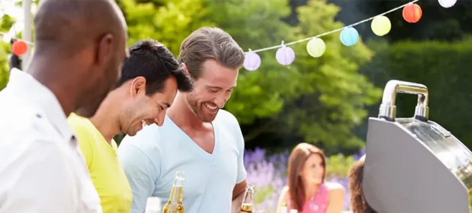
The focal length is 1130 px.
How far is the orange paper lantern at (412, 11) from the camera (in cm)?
490.1
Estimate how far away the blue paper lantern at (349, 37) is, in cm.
514.4
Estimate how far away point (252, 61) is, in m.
5.177
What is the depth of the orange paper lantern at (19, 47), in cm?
539.0
